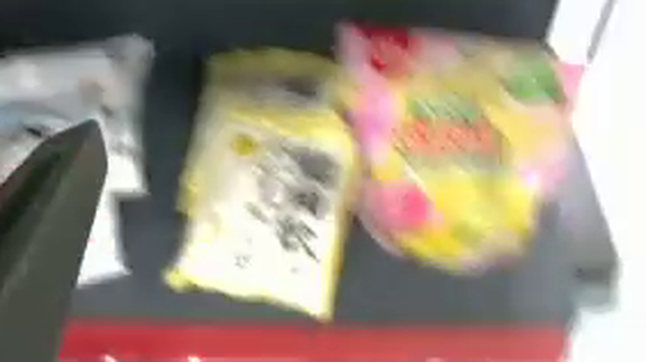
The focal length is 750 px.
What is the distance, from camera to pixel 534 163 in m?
0.541

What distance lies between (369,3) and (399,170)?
22.1 cm

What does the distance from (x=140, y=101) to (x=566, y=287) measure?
429 millimetres

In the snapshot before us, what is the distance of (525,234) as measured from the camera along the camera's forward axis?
2.083 feet

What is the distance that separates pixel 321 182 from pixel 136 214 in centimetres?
16.4

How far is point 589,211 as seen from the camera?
1.153 metres

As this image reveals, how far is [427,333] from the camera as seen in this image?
1.991ft

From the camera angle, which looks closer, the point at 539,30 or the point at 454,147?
the point at 454,147

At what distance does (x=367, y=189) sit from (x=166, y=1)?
281 mm

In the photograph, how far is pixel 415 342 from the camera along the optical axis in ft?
2.006

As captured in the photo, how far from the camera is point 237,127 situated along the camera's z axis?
2.267 feet

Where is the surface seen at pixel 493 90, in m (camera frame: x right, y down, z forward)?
(0.119, -0.062, 0.516)

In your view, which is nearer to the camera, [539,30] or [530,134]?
[530,134]

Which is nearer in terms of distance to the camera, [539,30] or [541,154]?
[541,154]

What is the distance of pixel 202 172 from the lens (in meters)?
0.670

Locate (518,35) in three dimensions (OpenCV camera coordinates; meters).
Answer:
(0.199, -0.146, 0.755)

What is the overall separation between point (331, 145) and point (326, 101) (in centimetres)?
5.4

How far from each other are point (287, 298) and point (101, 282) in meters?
0.155

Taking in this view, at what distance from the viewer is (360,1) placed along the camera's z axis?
72.0 centimetres

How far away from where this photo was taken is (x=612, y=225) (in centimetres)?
113.7

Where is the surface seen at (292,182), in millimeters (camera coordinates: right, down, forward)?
(-25, 2, 657)
